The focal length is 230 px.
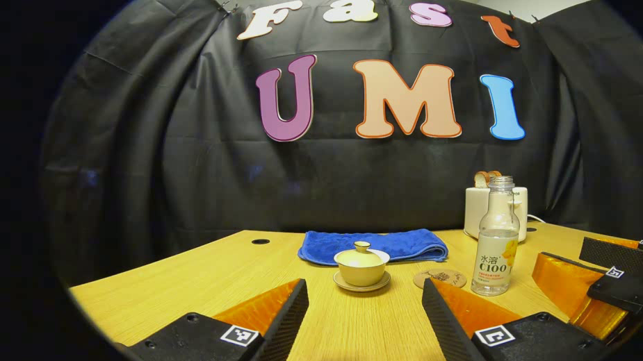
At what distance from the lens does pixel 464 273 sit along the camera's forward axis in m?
0.295

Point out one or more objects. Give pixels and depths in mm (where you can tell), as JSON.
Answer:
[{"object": "bottle", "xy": [495, 238], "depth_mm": 210}, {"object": "cream lidded teacup", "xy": [361, 266], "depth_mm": 281}, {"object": "coaster", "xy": [439, 278]}]

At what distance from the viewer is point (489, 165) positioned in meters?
0.564

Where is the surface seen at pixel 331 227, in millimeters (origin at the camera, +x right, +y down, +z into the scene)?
(31, 172, 706)

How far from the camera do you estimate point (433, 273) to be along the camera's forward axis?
314 mm

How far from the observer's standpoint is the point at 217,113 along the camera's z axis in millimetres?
764

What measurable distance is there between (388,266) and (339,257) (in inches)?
5.12

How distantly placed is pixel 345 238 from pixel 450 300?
1.434 ft

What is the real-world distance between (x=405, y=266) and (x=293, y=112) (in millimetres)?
586

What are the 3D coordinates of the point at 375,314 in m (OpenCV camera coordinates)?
(0.059, 0.189, 0.224)

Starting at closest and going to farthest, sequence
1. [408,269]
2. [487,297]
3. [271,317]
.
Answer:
[271,317] → [487,297] → [408,269]

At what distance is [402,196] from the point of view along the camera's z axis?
0.644 metres

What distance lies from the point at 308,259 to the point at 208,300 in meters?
0.228

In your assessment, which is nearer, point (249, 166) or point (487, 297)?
point (487, 297)

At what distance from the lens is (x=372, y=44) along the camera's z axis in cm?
65.1

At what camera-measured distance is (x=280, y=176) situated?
0.734 meters

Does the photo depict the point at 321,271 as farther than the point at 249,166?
No

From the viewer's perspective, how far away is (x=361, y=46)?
25.92 inches
